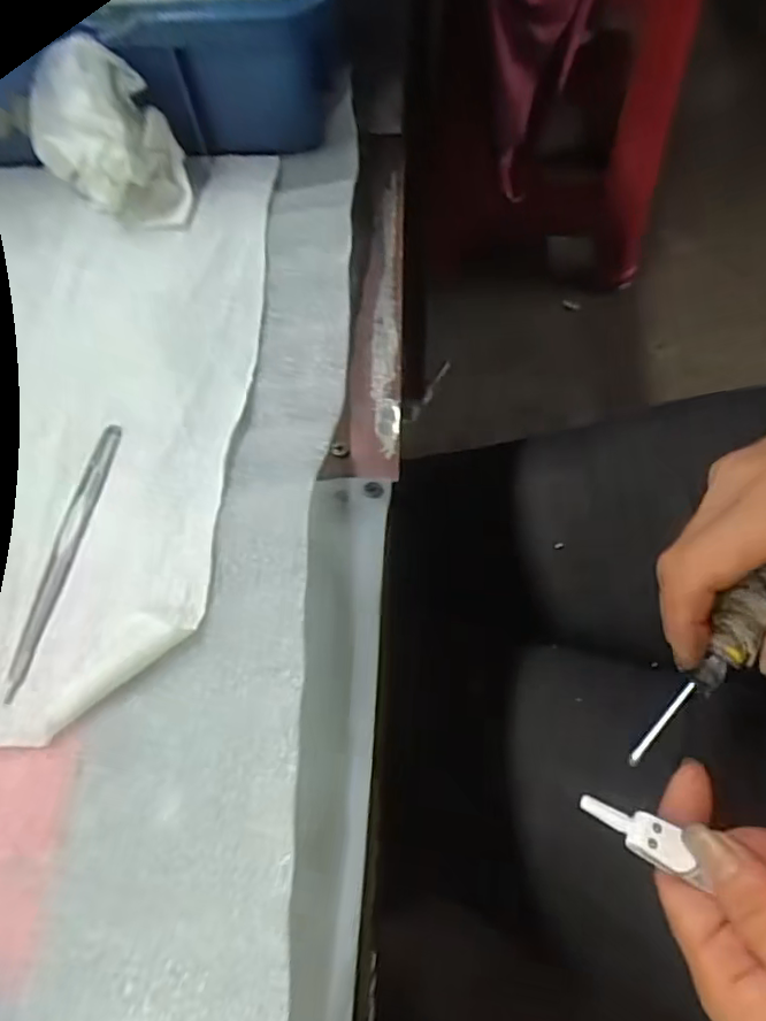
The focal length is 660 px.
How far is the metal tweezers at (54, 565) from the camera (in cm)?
25.0
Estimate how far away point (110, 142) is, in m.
0.275
